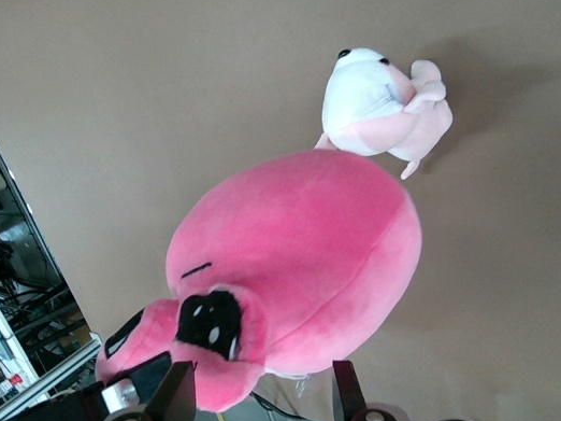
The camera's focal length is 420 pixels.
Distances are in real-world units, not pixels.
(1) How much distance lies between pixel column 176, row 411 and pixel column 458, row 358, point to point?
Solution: The Euclidean distance from pixel column 176, row 411 to pixel column 458, row 358 measures 26.4 inches.
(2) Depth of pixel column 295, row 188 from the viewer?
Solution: The camera is separated from pixel column 295, row 188 by 8.9 inches.
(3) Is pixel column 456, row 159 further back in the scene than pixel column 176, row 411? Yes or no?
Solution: Yes
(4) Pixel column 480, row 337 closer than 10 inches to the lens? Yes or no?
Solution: No
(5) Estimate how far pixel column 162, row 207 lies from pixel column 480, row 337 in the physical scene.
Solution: The direct distance between pixel column 480, row 337 and pixel column 162, row 207 works out to 27.8 inches.
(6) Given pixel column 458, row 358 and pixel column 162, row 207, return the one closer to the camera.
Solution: Of pixel column 458, row 358 and pixel column 162, row 207, nearest the camera position is pixel column 458, row 358.
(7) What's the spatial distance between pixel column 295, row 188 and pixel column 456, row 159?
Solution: The real-world distance between pixel column 295, row 188 and pixel column 456, row 159 is approximately 15.9 inches.
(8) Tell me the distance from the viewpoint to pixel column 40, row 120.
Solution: Pixel column 40, row 120 is at a depth of 43.9 inches.
